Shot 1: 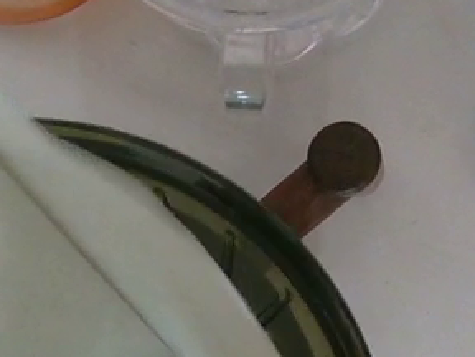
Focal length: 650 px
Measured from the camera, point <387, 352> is 25.6 cm away.
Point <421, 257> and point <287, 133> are 7.3 cm apart.
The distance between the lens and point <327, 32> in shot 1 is 26.2 cm.
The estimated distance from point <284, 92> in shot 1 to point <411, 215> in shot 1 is 7.1 cm.
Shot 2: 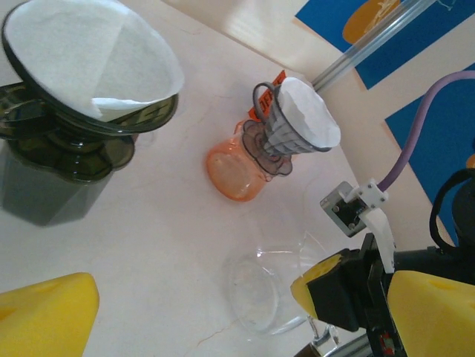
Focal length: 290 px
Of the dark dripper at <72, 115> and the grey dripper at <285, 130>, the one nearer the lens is the dark dripper.
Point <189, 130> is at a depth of 46.9 cm.
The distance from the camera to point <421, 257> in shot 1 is 25.5 cm.
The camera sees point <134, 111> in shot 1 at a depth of 27.0 cm.
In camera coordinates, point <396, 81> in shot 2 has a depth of 82.7 cm.
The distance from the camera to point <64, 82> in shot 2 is 19.0 cm.
